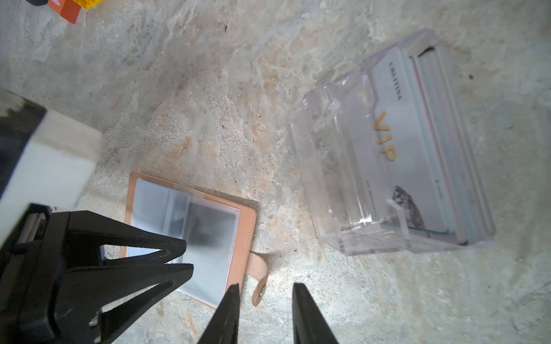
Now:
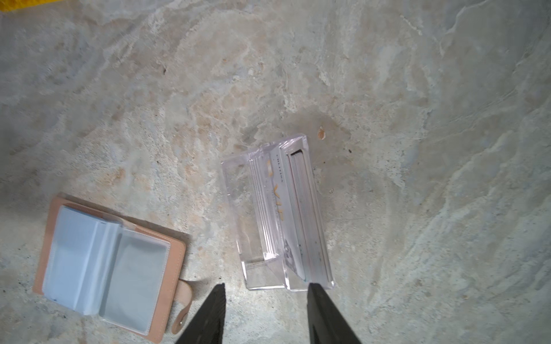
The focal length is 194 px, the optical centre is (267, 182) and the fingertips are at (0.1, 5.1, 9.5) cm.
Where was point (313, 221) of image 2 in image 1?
[457, 145]
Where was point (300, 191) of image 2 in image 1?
[434, 103]
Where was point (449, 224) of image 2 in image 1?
out of view
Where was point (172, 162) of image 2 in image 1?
[238, 125]
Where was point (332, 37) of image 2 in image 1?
out of view
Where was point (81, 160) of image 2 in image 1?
[152, 134]
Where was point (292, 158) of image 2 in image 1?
[418, 60]
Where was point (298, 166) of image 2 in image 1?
[428, 70]
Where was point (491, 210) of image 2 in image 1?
out of view
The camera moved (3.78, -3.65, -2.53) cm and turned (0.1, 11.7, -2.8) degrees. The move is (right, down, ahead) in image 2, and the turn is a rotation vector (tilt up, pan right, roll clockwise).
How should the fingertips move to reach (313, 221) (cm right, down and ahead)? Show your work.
In image 1: (457, 145)
Lens distortion: small
With the camera's turn undone = (457, 145) rotated by (-0.1, -11.7, 2.8) degrees = (393, 158)
Parallax in x = 393 - 313 = 80 px
Pixels from centre = 393 - 267 = 126 px
Depth = (focal length * move right - pixels from centre * move ahead) / parallax = (194 * 3.78 - 126 * (-2.53)) / 80 = (733.32 - (-318.78)) / 80 = 1052.1 / 80 = 13.2 cm
Right of the camera ~ 3.2 cm
Down from the camera ~ 2.5 cm
From the fingertips = (right, down, depth) - fingertips = (3.2, 2.5, 13.2) - (0.1, 5.1, 9.5) = (3.1, -2.6, 3.7) cm
Would closing now pinch that exact spot? no
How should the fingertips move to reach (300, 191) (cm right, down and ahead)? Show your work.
In image 1: (434, 103)
Lens distortion: small
With the camera's turn undone = (434, 103) rotated by (-0.1, -11.7, 2.8) degrees = (378, 120)
Parallax in x = 378 - 300 = 78 px
Pixels from centre = 378 - 267 = 111 px
Depth = (focal length * move right - pixels from centre * move ahead) / parallax = (194 * 3.78 - 111 * (-2.53)) / 78 = (733.32 - (-280.83)) / 78 = 1014.15 / 78 = 13.0 cm
Right of the camera = (x - centre x) * depth / focal length = (300 - 267) * 13.0 / 194 = 2.2 cm
Down from the camera = (y - centre y) * depth / focal length = (191 - 182) * 13.0 / 194 = 0.6 cm
From the fingertips = (right, down, depth) - fingertips = (2.2, 0.6, 13.0) - (0.1, 5.1, 9.5) = (2.1, -4.5, 3.5) cm
Would closing now pinch that exact spot? no
